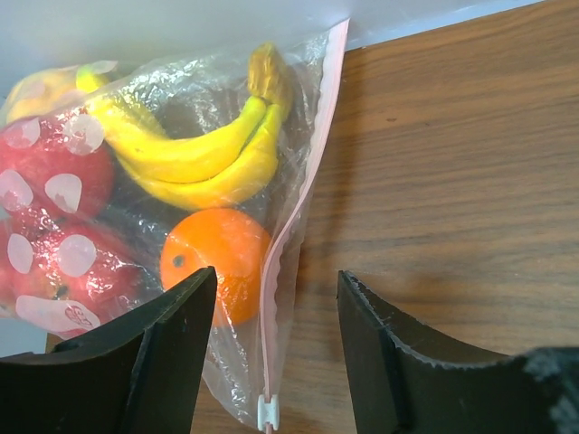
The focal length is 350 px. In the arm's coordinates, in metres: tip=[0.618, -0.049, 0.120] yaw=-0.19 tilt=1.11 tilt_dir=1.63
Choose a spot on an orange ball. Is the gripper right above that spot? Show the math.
Orange ball: pixel (222, 239)
Where the gripper would land: (345, 285)
Offset right in the picture ≈ -0.056 m
Offset up in the picture ≈ 0.025 m
Picture right, in the arm's axes = (cos(yaw), sin(yaw)) = (cos(-0.19), sin(-0.19)) = (0.982, -0.189)
Picture up, in the arm's axes = (-sin(yaw), cos(yaw)) = (0.189, 0.982)
Move = offset right * picture right + offset up * picture up = -0.056 * (0.982, -0.189) + 0.025 * (0.189, 0.982) = (-0.050, 0.035) m
Goal = tip + move = (0.618, -0.049) + (-0.050, 0.035) = (0.568, -0.014) m
Distance to move = sqrt((-0.050)^2 + 0.035^2) = 0.061 m
Lined up (within 0.02 m)? 0.061 >= 0.02, so no
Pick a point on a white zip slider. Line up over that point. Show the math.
White zip slider: pixel (268, 410)
Where the gripper would land: (345, 285)
Offset right in the picture ≈ -0.028 m
Offset up in the picture ≈ -0.067 m
Picture right, in the arm's axes = (cos(yaw), sin(yaw)) = (cos(-0.19), sin(-0.19)) = (0.982, -0.189)
Picture up, in the arm's axes = (-sin(yaw), cos(yaw)) = (0.189, 0.982)
Move = offset right * picture right + offset up * picture up = -0.028 * (0.982, -0.189) + (-0.067) * (0.189, 0.982) = (-0.040, -0.061) m
Goal = tip + move = (0.618, -0.049) + (-0.040, -0.061) = (0.578, -0.110) m
Distance to move = sqrt((-0.040)^2 + (-0.061)^2) = 0.073 m
Lined up before moving (within 0.02 m)? 0.073 >= 0.02, so no
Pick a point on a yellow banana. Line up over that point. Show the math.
Yellow banana: pixel (254, 167)
Where the gripper would land: (345, 285)
Offset right in the picture ≈ -0.047 m
Offset up in the picture ≈ 0.074 m
Picture right, in the arm's axes = (cos(yaw), sin(yaw)) = (cos(-0.19), sin(-0.19)) = (0.982, -0.189)
Picture up, in the arm's axes = (-sin(yaw), cos(yaw)) = (0.189, 0.982)
Move = offset right * picture right + offset up * picture up = -0.047 * (0.982, -0.189) + 0.074 * (0.189, 0.982) = (-0.032, 0.082) m
Goal = tip + move = (0.618, -0.049) + (-0.032, 0.082) = (0.586, 0.033) m
Distance to move = sqrt((-0.032)^2 + 0.082^2) = 0.088 m
Lined up before moving (within 0.02 m)? 0.088 >= 0.02, so no
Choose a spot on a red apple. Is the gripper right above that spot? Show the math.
Red apple: pixel (75, 275)
Where the gripper would land: (345, 285)
Offset right in the picture ≈ -0.141 m
Offset up in the picture ≈ 0.003 m
Picture right, in the arm's axes = (cos(yaw), sin(yaw)) = (cos(-0.19), sin(-0.19)) = (0.982, -0.189)
Picture up, in the arm's axes = (-sin(yaw), cos(yaw)) = (0.189, 0.982)
Move = offset right * picture right + offset up * picture up = -0.141 * (0.982, -0.189) + 0.003 * (0.189, 0.982) = (-0.138, 0.030) m
Goal = tip + move = (0.618, -0.049) + (-0.138, 0.030) = (0.480, -0.019) m
Distance to move = sqrt((-0.138)^2 + 0.030^2) = 0.141 m
Lined up (within 0.02 m)? 0.141 >= 0.02, so no
